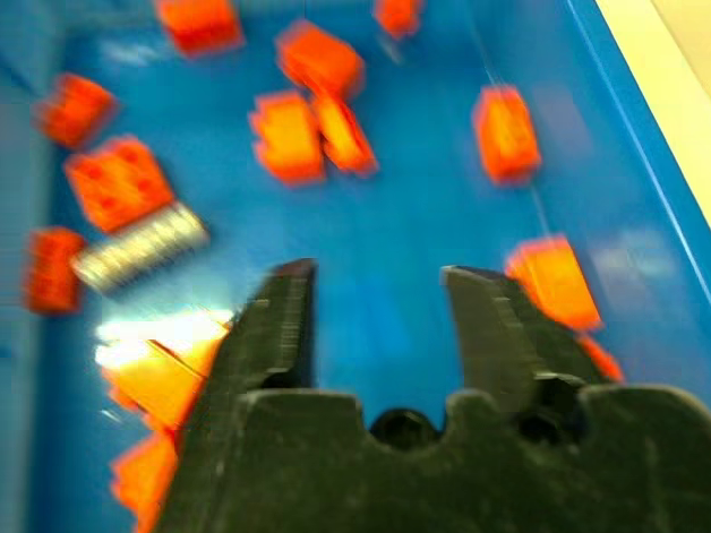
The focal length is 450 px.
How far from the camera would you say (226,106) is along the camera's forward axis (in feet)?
0.706

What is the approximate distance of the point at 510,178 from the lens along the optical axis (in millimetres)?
202

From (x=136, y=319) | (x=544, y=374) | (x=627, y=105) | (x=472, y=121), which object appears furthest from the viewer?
(x=472, y=121)

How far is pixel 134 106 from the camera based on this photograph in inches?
8.43

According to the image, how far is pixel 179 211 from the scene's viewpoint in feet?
0.611

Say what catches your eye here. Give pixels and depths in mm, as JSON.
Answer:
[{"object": "battery", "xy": [140, 244], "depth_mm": 179}]

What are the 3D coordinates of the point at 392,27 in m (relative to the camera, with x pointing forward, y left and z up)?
(0.230, -0.019, 0.124)

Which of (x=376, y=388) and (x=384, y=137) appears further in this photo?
(x=384, y=137)

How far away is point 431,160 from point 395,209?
32 mm

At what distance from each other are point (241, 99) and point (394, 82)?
77mm

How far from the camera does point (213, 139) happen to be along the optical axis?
0.209 m

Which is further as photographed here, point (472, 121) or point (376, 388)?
point (472, 121)

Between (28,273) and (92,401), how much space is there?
5.6 centimetres

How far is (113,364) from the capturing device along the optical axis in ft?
0.556

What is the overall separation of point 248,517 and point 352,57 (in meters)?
0.205

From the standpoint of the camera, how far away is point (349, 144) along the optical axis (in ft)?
0.632

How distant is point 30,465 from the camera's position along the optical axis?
0.153 m

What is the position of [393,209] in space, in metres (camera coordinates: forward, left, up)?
(0.200, -0.017, 0.026)
